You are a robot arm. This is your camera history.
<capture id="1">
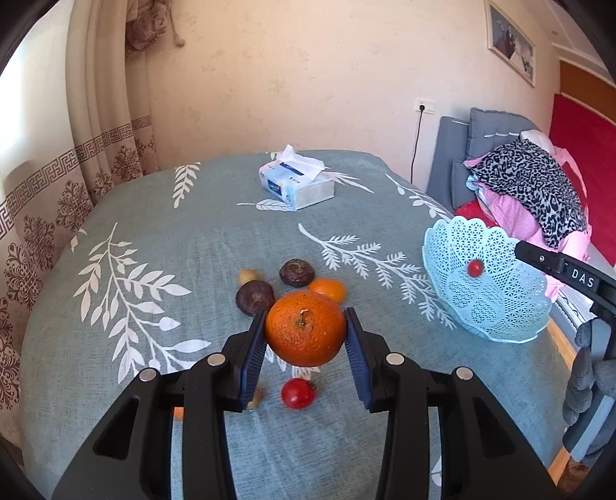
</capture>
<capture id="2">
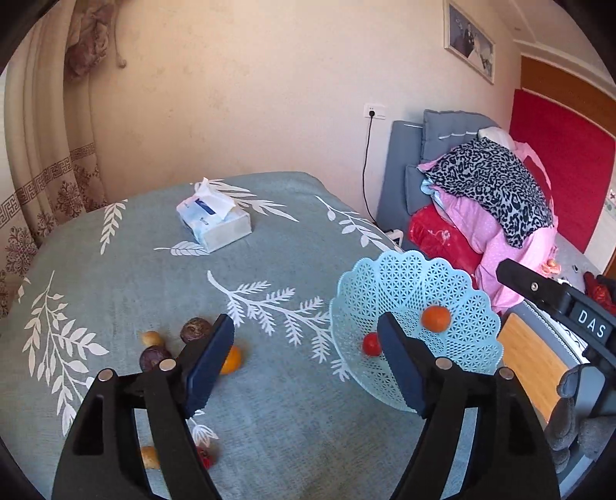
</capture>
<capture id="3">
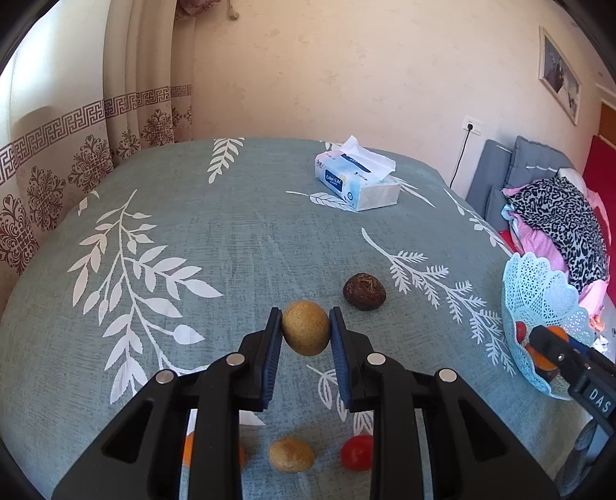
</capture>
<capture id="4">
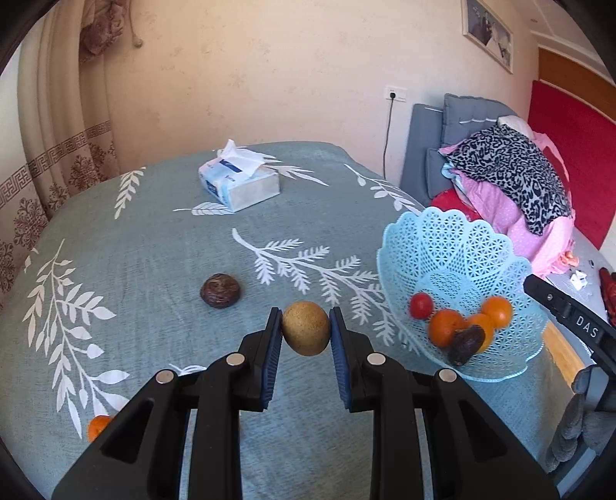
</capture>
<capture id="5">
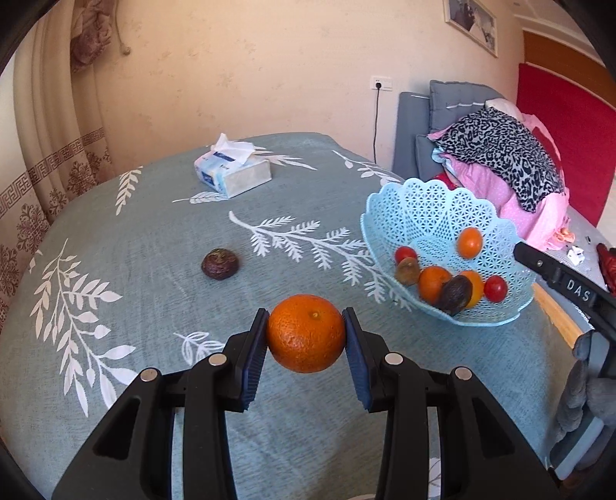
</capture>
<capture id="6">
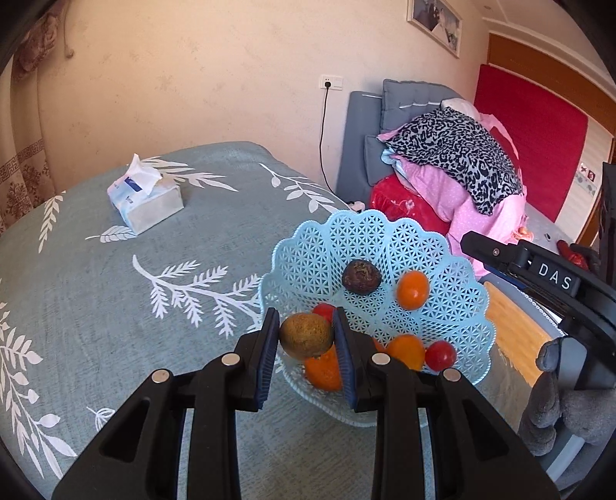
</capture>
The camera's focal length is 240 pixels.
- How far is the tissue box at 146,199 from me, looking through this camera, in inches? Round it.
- 10 inches
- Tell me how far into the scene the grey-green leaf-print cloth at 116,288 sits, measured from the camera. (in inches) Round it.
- 8 inches
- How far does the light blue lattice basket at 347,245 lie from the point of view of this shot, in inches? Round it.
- 10 inches
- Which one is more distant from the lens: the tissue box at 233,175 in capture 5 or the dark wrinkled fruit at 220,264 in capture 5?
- the tissue box
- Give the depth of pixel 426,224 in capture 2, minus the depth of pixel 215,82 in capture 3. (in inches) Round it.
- 21 inches
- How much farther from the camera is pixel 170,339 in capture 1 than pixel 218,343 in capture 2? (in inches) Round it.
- 5 inches
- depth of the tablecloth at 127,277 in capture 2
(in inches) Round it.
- 12 inches
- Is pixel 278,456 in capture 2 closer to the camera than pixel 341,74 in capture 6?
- yes
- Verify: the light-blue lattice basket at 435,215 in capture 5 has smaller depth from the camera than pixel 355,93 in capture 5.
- yes
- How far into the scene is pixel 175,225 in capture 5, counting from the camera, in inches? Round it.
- 12 inches
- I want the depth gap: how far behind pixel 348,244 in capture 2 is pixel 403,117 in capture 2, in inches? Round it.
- 36 inches
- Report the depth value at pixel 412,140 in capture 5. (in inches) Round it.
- 52 inches
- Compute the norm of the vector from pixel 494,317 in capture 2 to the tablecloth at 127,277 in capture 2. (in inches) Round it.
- 21 inches
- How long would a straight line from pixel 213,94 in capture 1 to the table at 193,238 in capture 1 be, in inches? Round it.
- 36 inches
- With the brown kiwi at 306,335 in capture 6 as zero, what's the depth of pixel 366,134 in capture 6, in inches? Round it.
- 49 inches
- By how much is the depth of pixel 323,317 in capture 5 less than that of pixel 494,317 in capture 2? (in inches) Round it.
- 5 inches
